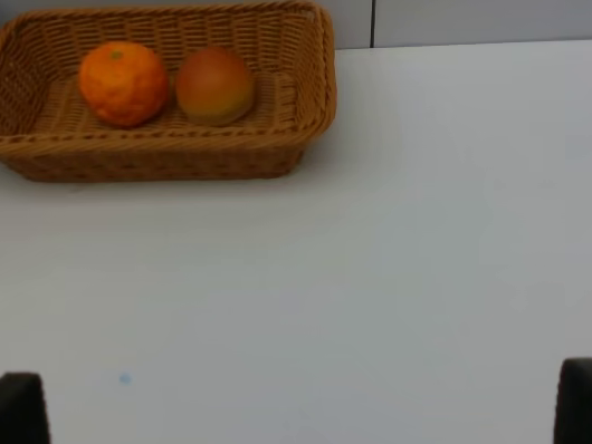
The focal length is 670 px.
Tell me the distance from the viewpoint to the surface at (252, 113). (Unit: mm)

roughly 609 mm

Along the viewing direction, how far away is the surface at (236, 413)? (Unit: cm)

roughly 41.5 cm

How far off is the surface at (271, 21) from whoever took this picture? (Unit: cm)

roughly 63.0 cm

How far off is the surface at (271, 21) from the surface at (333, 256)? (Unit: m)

roughly 0.253 m

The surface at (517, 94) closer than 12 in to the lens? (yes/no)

no

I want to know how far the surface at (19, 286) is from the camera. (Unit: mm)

roughly 494 mm

